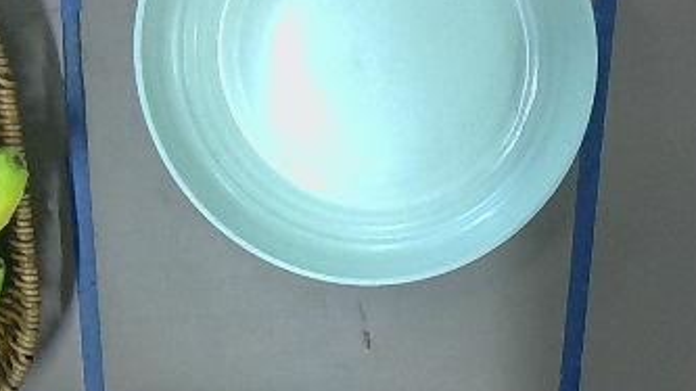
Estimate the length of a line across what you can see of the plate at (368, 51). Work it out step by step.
Physical size ≈ 19.5 cm
Edge pixels: (134, 52), (594, 52)
Size in the image = 594 - 134 = 460 px
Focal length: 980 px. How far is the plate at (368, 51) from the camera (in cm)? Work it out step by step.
Depth = focal length · physical size / size in the image = 980 · 19.5 / 460 = 41.5 cm
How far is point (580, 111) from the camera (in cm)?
42.3
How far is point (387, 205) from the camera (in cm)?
45.1
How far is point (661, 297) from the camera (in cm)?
47.3
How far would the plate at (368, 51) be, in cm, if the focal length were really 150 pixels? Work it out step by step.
Depth = focal length · physical size / size in the image = 150 · 19.5 / 460 = 6.4 cm
